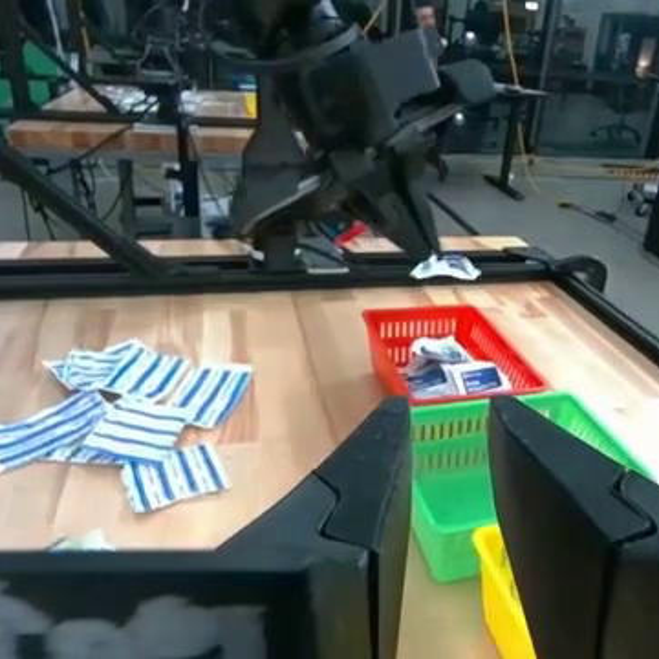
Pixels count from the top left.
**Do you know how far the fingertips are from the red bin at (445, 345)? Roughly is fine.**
My estimate: 41 centimeters.

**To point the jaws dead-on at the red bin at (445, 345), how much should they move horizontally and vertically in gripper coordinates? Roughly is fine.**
Move the gripper 2 centimeters right and 14 centimeters down.

